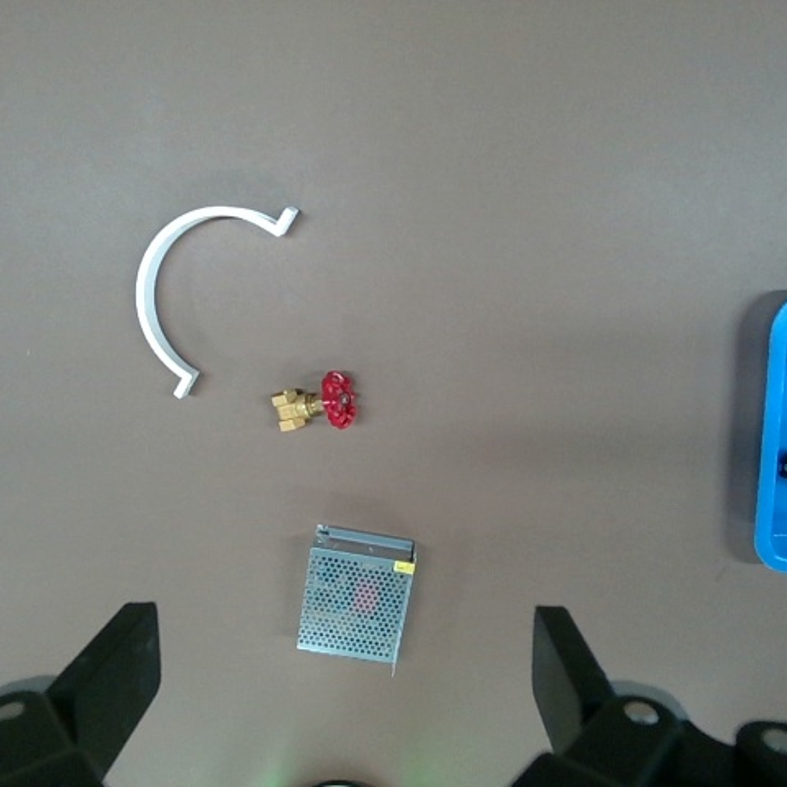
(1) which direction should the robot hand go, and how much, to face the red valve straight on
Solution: 3cm to the left / 4cm up.
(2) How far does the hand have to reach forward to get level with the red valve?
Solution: Approx. 40cm.
